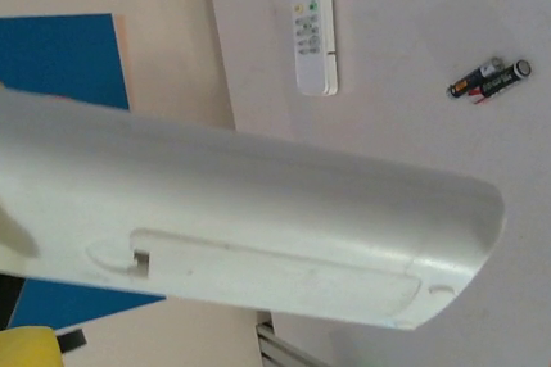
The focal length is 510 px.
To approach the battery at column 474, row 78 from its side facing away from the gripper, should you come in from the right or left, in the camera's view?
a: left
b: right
b: right
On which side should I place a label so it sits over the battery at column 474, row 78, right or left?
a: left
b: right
b: right
